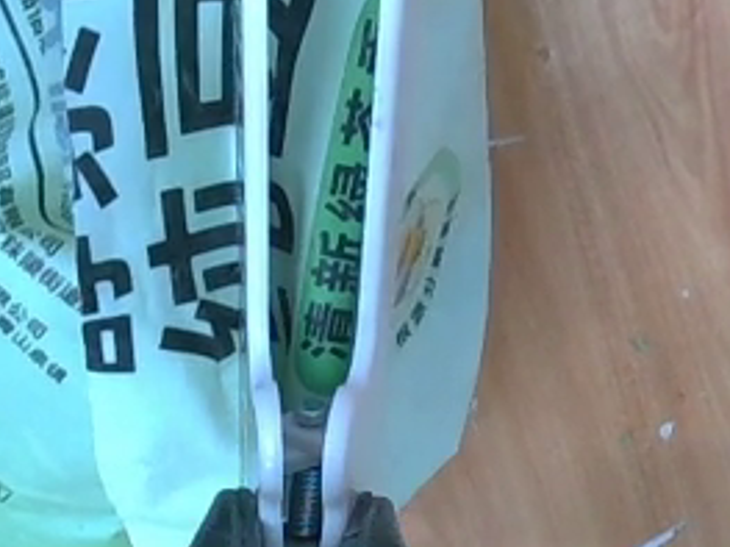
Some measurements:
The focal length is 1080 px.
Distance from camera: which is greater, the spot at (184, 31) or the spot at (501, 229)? the spot at (501, 229)
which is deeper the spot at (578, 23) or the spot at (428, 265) the spot at (578, 23)
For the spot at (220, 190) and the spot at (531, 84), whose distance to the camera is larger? the spot at (531, 84)
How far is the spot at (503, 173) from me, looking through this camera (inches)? approx. 8.8 in
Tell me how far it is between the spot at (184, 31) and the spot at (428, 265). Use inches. approx. 1.9 in
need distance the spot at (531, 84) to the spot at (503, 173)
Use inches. approx. 0.7 in
